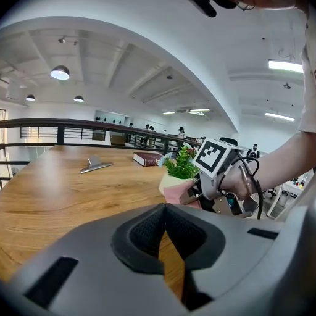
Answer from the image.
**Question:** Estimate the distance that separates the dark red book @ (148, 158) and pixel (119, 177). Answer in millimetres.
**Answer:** 238 mm

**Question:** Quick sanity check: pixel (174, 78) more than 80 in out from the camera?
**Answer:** yes

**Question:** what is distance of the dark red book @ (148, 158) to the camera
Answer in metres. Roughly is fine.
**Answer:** 0.55 m

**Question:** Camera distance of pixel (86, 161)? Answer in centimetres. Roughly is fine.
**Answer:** 42 cm

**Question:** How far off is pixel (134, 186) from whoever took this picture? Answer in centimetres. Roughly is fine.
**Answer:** 31 cm

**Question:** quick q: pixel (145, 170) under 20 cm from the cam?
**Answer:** no

